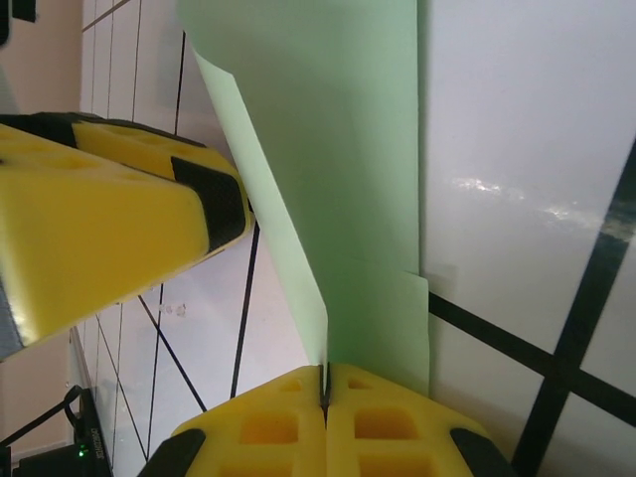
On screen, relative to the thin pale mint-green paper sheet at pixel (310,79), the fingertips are lower.
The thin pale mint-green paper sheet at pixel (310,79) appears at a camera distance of 4.1 inches.
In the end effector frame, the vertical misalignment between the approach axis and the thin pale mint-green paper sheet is 2.6 inches up.
